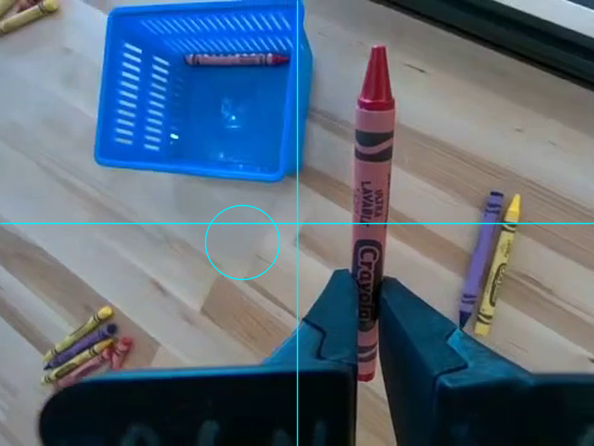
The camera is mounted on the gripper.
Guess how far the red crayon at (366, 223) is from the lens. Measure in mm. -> 92
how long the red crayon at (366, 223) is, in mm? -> 80
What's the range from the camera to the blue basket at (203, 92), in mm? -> 328
